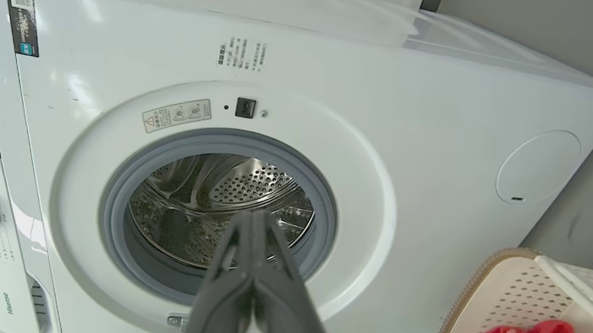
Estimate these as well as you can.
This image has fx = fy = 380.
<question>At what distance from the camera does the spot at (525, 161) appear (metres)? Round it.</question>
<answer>Roughly 0.53 m from the viewpoint.</answer>
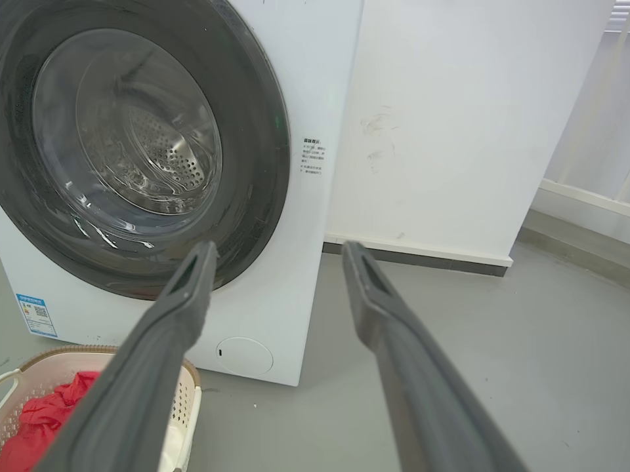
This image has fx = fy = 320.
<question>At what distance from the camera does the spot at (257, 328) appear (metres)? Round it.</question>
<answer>Roughly 0.59 m from the viewpoint.</answer>
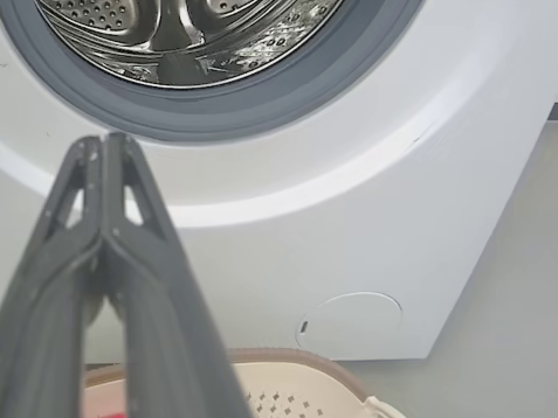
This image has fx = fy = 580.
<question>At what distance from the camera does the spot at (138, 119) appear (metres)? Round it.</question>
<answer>Roughly 0.48 m from the viewpoint.</answer>
